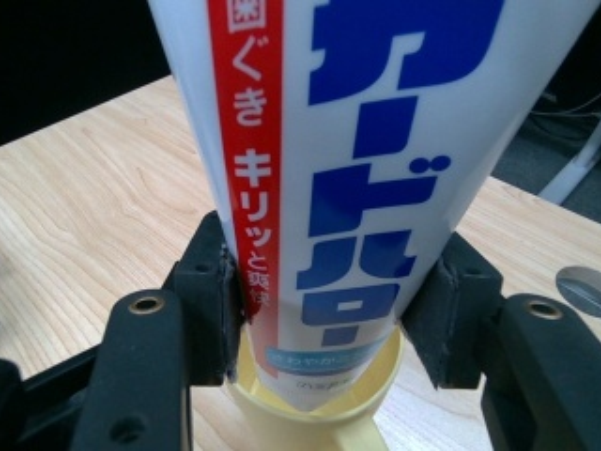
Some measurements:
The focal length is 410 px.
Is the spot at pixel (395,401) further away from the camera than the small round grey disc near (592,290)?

no

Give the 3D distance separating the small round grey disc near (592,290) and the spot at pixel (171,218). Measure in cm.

roughly 36.2 cm

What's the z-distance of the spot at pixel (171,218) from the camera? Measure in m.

roughly 0.373 m

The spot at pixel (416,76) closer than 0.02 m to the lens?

no

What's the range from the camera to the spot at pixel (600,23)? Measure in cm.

roughly 152.8 cm

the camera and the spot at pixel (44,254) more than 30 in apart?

no

